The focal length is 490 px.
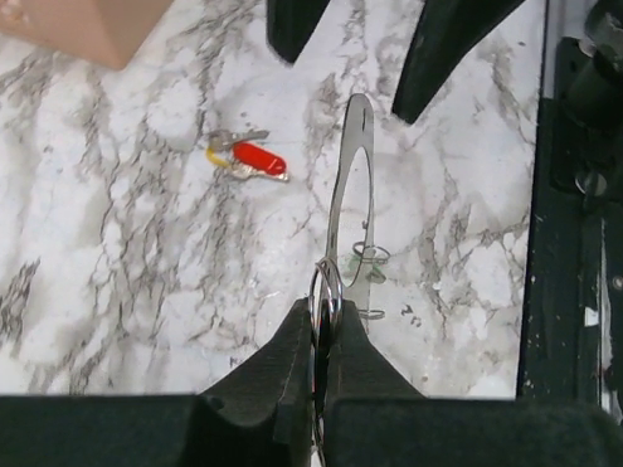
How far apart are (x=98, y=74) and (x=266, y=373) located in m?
0.457

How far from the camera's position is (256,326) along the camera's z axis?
1.215 ft

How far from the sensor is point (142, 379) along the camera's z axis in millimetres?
350

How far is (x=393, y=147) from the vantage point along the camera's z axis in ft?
1.479

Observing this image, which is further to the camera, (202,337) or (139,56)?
(139,56)

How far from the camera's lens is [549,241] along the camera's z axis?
0.416 metres

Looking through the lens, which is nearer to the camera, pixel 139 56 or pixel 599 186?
pixel 599 186

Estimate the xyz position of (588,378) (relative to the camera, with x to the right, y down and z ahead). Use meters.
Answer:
(0.215, 0.112, 0.361)

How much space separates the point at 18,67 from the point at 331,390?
0.504 m

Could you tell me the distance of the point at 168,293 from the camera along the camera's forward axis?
0.379 meters

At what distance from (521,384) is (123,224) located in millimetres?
334

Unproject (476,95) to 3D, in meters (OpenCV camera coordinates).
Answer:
(0.165, -0.138, 0.486)

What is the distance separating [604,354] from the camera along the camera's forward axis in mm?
368

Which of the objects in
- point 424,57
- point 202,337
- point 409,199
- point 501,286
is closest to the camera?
point 424,57

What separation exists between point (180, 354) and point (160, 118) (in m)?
0.214

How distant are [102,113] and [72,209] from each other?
9.7cm

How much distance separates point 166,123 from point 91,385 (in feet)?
0.748

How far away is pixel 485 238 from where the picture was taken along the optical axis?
0.413 meters

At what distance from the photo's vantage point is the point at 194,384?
1.147 feet

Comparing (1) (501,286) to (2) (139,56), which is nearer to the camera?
(1) (501,286)

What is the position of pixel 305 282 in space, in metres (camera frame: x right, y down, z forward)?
(-0.004, 0.039, 0.388)

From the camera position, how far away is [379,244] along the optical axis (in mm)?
406

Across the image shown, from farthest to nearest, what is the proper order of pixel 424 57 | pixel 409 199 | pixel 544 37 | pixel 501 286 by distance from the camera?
pixel 544 37
pixel 409 199
pixel 501 286
pixel 424 57
